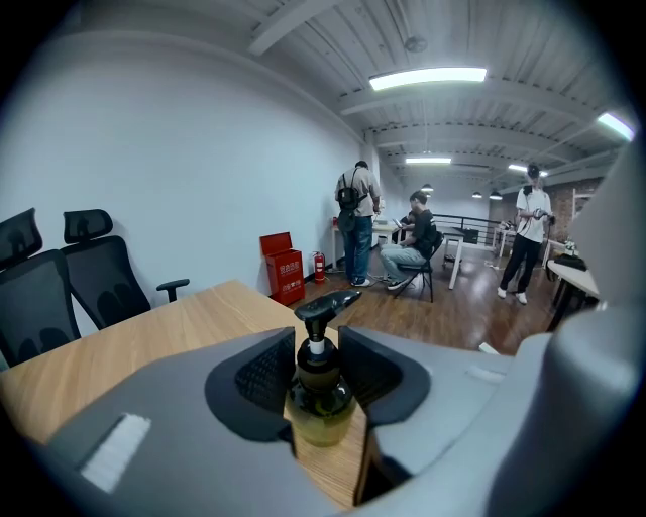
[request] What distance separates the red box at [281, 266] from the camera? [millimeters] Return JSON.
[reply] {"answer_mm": 1300}
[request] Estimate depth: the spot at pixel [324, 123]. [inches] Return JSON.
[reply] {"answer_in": 65.3}
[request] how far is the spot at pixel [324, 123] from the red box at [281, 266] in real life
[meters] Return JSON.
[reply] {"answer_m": 1.951}
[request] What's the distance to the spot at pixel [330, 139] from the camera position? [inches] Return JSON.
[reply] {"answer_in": 71.9}
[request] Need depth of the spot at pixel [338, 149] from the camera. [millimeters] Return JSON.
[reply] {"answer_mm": 2028}
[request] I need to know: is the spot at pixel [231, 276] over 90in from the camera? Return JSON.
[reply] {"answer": false}
